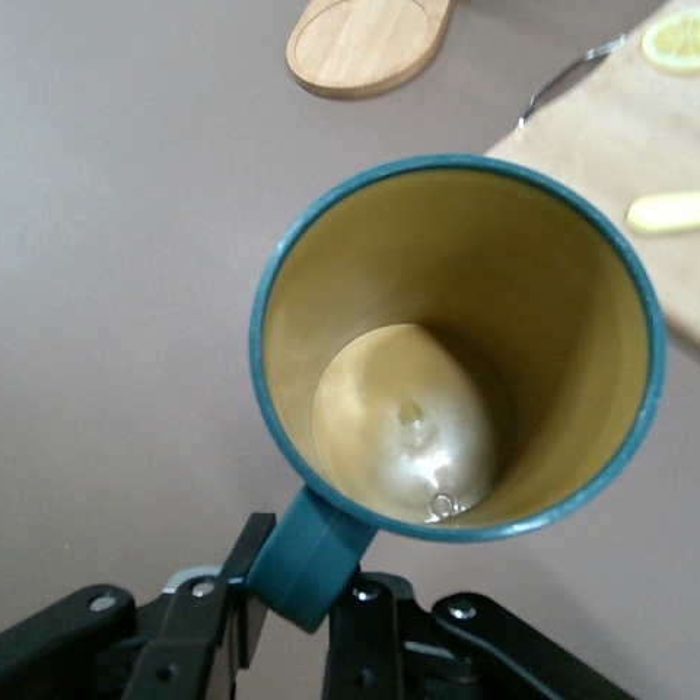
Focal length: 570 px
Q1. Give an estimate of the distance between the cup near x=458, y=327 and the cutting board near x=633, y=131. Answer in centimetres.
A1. Roughly 29 centimetres.

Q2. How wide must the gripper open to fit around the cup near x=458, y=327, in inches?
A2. Roughly 3 inches.

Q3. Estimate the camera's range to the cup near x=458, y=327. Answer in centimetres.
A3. Roughly 18 centimetres.

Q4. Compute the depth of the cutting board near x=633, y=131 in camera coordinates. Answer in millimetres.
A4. Roughly 375 millimetres.

